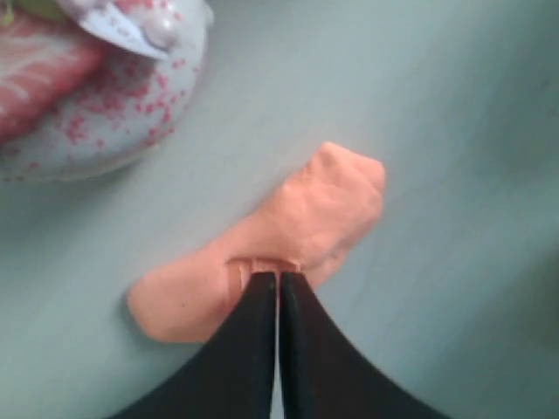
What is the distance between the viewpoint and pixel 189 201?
13.3 cm

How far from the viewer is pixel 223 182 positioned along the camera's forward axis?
0.13 meters

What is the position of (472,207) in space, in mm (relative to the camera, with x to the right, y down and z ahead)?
(64, 6, 143)

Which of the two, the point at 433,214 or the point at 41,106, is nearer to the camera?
the point at 41,106

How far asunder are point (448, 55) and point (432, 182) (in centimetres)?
3.9

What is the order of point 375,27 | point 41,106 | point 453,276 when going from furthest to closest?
point 453,276, point 375,27, point 41,106

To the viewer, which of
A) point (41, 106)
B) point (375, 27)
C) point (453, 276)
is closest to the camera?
point (41, 106)

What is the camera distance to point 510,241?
147 millimetres

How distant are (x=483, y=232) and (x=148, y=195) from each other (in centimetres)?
11.0

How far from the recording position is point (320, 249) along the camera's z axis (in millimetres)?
126

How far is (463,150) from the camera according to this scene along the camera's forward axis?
138 mm

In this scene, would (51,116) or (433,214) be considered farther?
(433,214)

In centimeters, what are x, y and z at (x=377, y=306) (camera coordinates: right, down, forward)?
(3.4, 4.0, 14.8)

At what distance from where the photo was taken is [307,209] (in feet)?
0.41

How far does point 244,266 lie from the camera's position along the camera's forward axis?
0.428 ft

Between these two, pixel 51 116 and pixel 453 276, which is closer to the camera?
pixel 51 116

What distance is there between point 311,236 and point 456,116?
60 mm

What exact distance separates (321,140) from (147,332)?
0.08 meters

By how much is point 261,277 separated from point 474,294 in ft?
0.27

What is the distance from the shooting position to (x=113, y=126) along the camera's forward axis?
0.09 meters

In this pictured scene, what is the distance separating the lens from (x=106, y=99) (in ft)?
0.27

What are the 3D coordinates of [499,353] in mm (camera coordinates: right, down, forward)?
(80, 59, 157)
